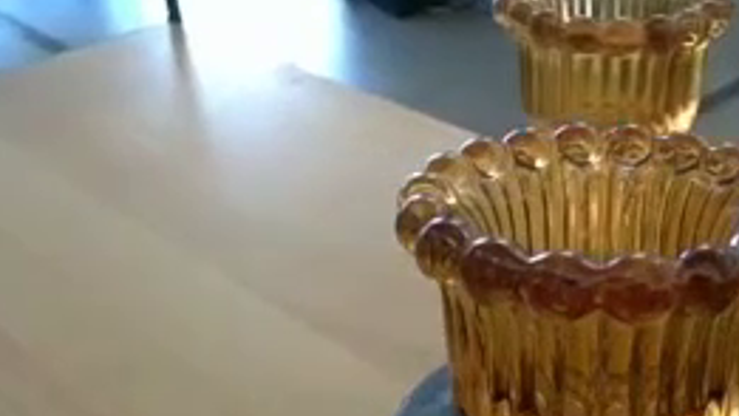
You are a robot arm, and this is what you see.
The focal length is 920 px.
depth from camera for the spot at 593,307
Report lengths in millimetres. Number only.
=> 70
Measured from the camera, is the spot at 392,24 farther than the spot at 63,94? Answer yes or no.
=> yes
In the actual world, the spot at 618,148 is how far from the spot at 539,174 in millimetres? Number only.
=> 9
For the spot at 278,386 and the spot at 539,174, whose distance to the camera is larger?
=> spot at 278,386
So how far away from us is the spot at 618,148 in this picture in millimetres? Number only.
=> 95
